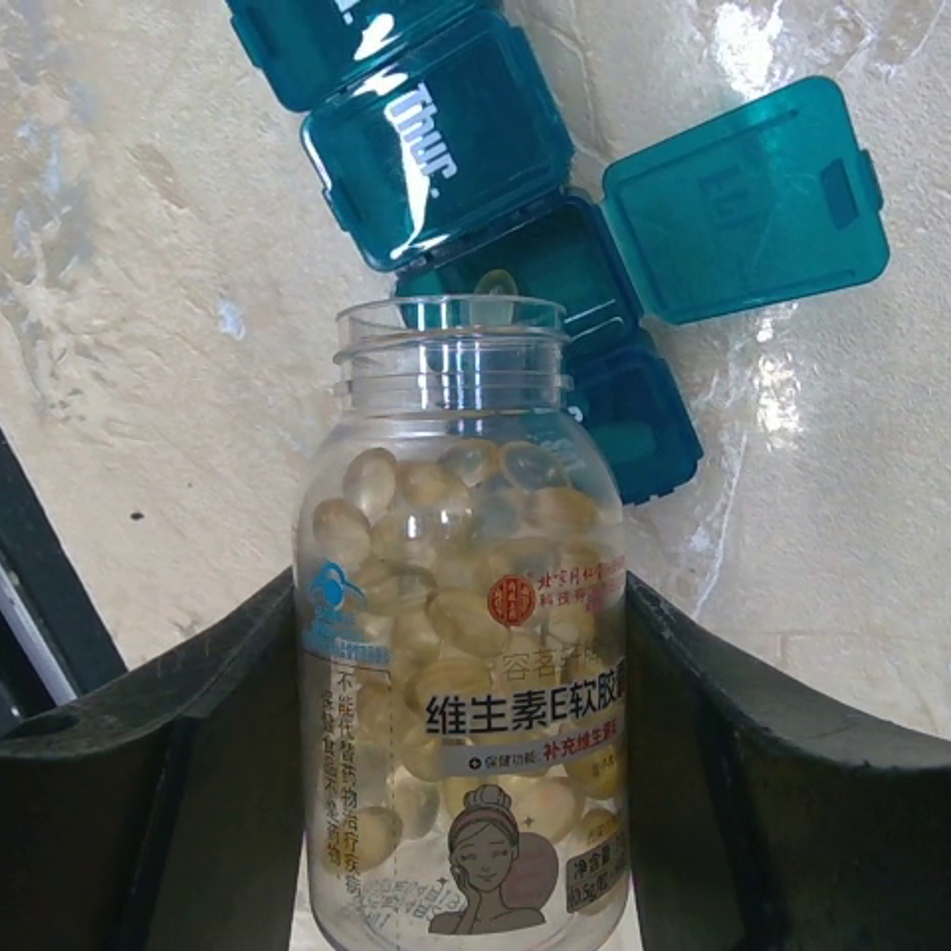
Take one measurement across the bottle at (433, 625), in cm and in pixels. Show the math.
Real size ≈ 4.6 cm
Edges: (299, 628), (626, 621)
Size in pixels = √((626 - 299)² + (628 - 621)²) = 327 px
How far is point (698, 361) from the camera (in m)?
0.157
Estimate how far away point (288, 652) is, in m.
0.111
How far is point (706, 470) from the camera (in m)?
0.167
